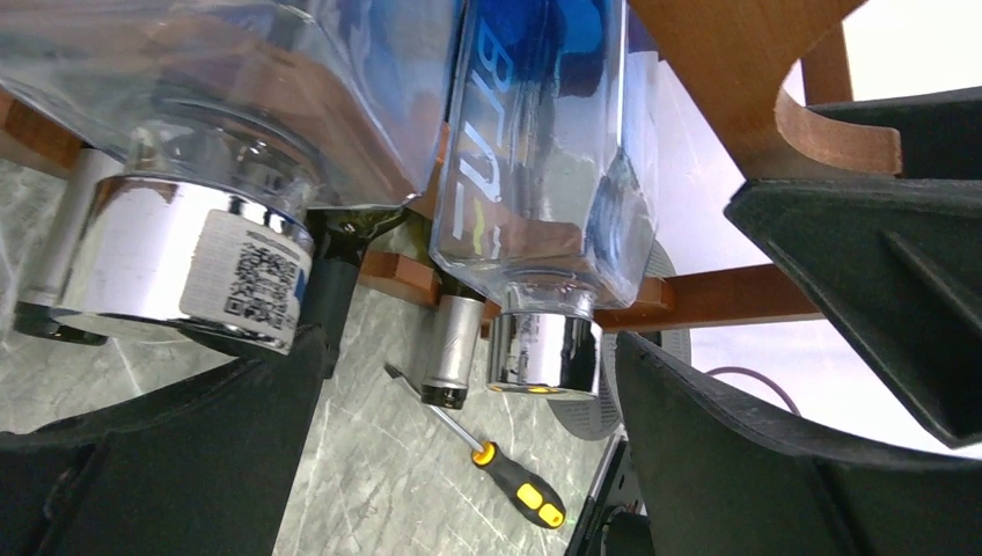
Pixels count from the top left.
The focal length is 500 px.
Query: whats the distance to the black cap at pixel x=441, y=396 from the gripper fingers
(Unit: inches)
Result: ~6.3 in
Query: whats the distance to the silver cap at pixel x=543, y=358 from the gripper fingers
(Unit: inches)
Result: ~0.9 in
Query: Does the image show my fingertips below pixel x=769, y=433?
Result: no
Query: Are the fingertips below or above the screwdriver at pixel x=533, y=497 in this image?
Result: above
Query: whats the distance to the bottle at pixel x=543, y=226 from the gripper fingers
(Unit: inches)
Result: ~1.6 in
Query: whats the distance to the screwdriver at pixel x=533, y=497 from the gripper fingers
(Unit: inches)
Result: ~10.4 in
